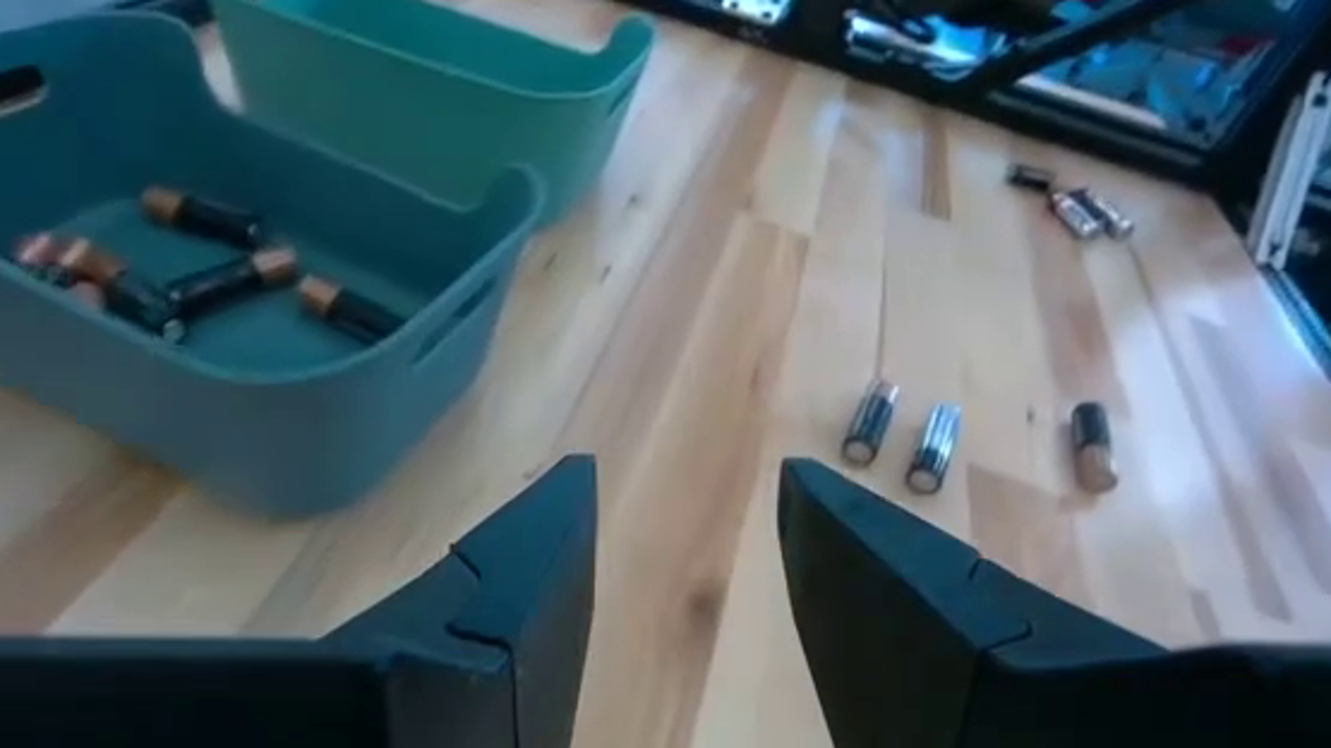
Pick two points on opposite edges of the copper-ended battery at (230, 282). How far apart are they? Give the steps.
Real span ≈ 4.9 cm
Opposite edges: (173, 302), (296, 261)
Span in pixels = sqrt((296 - 173)^2 + (302 - 261)^2) = 130 px
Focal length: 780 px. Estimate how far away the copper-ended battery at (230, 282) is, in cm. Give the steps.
Depth = focal length * real span / span in pixels = 780 * 4.9 / 130 = 29.4 cm
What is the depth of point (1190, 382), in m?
0.419
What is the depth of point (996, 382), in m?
0.381
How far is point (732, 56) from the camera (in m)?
0.651
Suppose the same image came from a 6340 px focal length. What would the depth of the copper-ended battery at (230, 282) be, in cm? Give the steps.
Depth = focal length * real span / span in pixels = 6340 * 4.9 / 130 = 239.0 cm
